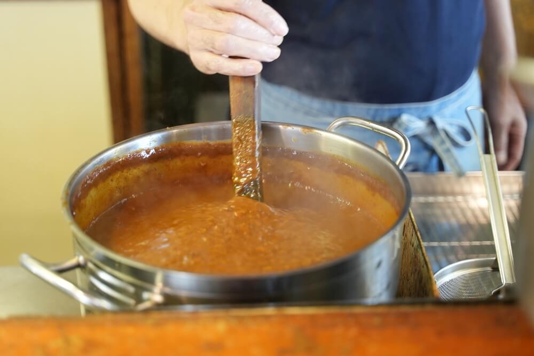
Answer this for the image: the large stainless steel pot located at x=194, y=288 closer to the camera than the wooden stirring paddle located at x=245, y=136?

Yes

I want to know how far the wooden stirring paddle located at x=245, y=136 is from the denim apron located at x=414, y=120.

Looks like 40.9 cm.

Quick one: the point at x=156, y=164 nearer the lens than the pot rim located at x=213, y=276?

No

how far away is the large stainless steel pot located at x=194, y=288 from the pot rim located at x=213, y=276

That's roughly 2.5 cm.

